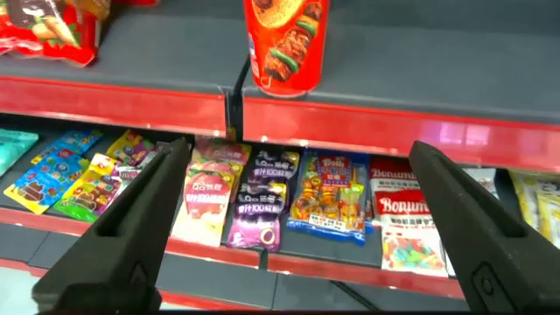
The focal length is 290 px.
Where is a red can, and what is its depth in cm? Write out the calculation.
Location: (284, 44)
Endpoints: (251, 49), (323, 49)
Apparent size = 323 - 251 = 72 px
Actual size ~ 5.9 cm
Distance from the camera = focal length * actual size / apparent size = 290 * 5.9 / 72 = 23.8 cm
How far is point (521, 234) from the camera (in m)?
0.083
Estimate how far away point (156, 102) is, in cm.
28.7
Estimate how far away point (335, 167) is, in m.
0.659
